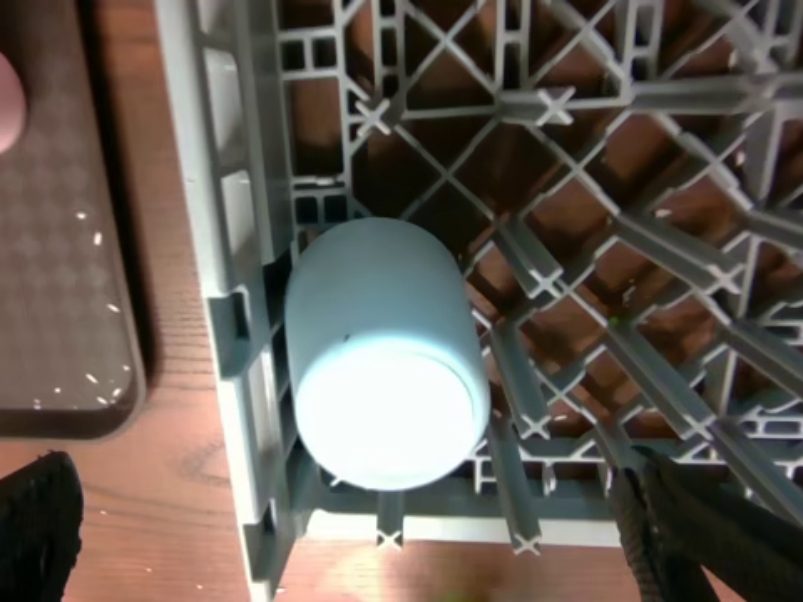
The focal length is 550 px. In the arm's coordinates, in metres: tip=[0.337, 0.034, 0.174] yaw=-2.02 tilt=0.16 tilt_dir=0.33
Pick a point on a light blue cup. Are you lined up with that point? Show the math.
Light blue cup: at (382, 362)
Spot straight below the gripper: (360, 360)
Error right in the picture ≈ 0.006 m
Error up in the picture ≈ -0.001 m
Picture right, in the arm's axes = (cos(yaw), sin(yaw)) = (cos(-2.02), sin(-2.02)) = (-0.434, -0.901)
Picture up, in the arm's axes = (-sin(yaw), cos(yaw)) = (0.901, -0.434)
Move = error right × picture right + error up × picture up = 0.006 × (-0.434, -0.901) + (-0.001) × (0.901, -0.434) = (-0.004, -0.005) m
Goal = tip + move = (0.337, 0.034) + (-0.004, -0.005) = (0.333, 0.029) m
Distance to move = √((-0.004)² + (-0.005)²) = 0.006 m
Lined up (within 0.02 m)? 0.006 < 0.02, so yes
